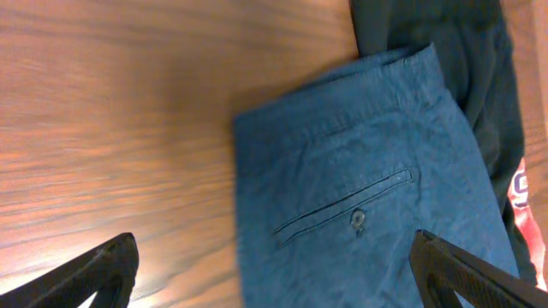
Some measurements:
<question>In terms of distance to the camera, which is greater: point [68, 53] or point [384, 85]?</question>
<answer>Point [384, 85].</answer>
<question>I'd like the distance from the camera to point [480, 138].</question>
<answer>28.0 cm.</answer>
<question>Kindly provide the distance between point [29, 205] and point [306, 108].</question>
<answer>19.8 cm.</answer>
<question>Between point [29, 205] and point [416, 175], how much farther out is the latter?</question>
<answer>8.8 cm.</answer>
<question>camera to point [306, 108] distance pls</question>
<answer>23.0 cm.</answer>
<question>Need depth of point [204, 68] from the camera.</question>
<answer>20.6 cm.</answer>
